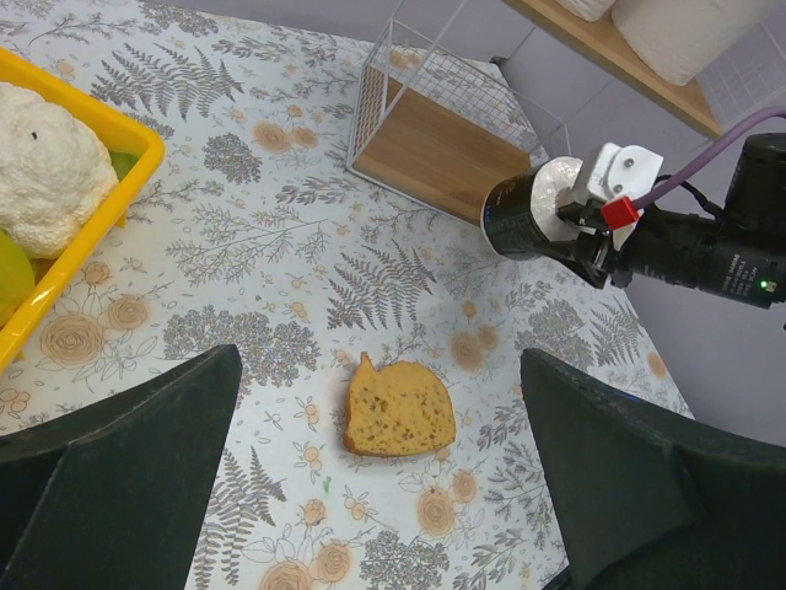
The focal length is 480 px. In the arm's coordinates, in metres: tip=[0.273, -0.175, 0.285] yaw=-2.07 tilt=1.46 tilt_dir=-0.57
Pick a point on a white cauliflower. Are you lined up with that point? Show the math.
White cauliflower: pixel (58, 175)
Going straight down, the gripper lands at: (195, 492)
Gap right in the picture ≈ -0.138 m
Gap up in the picture ≈ 0.163 m
Picture right, in the arm's axes = (cos(yaw), sin(yaw)) = (cos(-2.07), sin(-2.07)) = (-0.479, -0.878)
Picture up, in the arm's axes = (-sin(yaw), cos(yaw)) = (0.878, -0.479)
Move = gap right × picture right + gap up × picture up = -0.138 × (-0.479, -0.878) + 0.163 × (0.878, -0.479) = (0.209, 0.043) m
Goal = tip + move = (0.273, -0.175) + (0.209, 0.043) = (0.482, -0.132) m
Distance to move = √(0.209² + 0.043²) = 0.213 m
Lined up (within 0.02 m)? 0.213 ≥ 0.02, so no
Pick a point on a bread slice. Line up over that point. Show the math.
Bread slice: pixel (399, 408)
Going straight down, the gripper lands at: (195, 492)
Gap right in the picture ≈ 0.153 m
Gap up in the picture ≈ 0.080 m
Picture right, in the arm's axes = (cos(yaw), sin(yaw)) = (cos(-2.07), sin(-2.07)) = (-0.479, -0.878)
Picture up, in the arm's axes = (-sin(yaw), cos(yaw)) = (0.878, -0.479)
Move = gap right × picture right + gap up × picture up = 0.153 × (-0.479, -0.878) + 0.080 × (0.878, -0.479) = (-0.003, -0.173) m
Goal = tip + move = (0.273, -0.175) + (-0.003, -0.173) = (0.270, -0.348) m
Distance to move = √((-0.003)² + (-0.173)²) = 0.173 m
Lined up before moving (within 0.02 m)? 0.173 ≥ 0.02, so no
